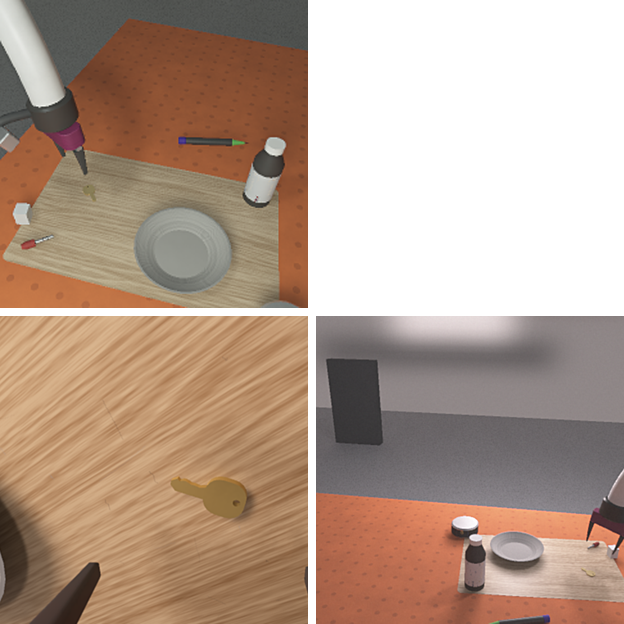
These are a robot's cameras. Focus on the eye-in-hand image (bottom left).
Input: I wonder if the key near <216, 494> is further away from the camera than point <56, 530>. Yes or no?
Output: no
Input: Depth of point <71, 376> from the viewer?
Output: approx. 19.1 centimetres
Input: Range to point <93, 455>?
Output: approx. 20.9 centimetres
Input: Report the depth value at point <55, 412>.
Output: approx. 20.4 centimetres
